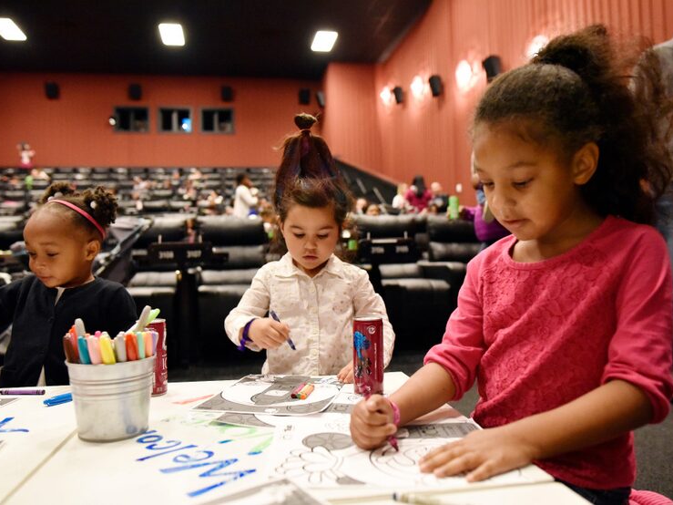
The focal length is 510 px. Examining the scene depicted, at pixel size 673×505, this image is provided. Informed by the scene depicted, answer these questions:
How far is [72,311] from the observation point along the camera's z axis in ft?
4.18

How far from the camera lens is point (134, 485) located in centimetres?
55

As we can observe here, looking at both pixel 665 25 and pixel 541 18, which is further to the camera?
pixel 541 18

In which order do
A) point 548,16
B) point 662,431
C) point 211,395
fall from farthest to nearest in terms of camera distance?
1. point 548,16
2. point 662,431
3. point 211,395

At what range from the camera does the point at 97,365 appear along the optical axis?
0.68 meters

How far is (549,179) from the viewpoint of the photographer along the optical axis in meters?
0.74

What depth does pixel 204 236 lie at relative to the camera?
3.86m

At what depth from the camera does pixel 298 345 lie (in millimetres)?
1424

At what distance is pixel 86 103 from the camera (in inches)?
550

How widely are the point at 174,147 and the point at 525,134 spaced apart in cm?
1489

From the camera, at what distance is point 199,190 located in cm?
1136

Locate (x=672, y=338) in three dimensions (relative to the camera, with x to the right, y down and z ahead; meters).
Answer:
(0.43, 0.11, 0.67)

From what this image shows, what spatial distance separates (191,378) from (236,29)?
9385 millimetres

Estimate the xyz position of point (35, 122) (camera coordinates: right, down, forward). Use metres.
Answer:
(-8.33, -3.58, 13.96)

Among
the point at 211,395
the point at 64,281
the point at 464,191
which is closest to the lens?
the point at 211,395

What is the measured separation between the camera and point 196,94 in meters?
14.5

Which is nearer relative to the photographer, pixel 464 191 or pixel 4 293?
pixel 4 293

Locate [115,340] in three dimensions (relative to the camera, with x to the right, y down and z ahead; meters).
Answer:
(-0.31, 0.12, 0.70)

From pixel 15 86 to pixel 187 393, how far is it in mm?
15925

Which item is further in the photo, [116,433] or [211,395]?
[211,395]

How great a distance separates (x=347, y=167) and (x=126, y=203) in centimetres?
583

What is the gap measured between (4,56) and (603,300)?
1513cm

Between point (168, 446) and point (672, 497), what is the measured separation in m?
1.52
